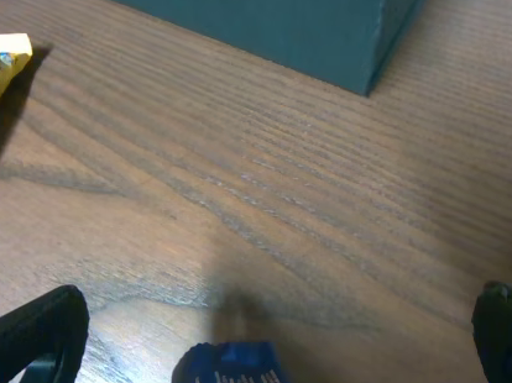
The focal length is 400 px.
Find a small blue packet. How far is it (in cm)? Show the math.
Position in the image: (233, 366)
Endpoints: (177, 366), (278, 366)
Span in the image = 278 - 177 = 101 px
Physical span: about 3.1 cm
Distance from the camera = focal length * physical span / span in the image = 400 * 3.1 / 101 = 12.3 cm
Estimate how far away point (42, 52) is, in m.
0.21
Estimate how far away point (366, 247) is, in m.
0.15
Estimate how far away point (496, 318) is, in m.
0.09
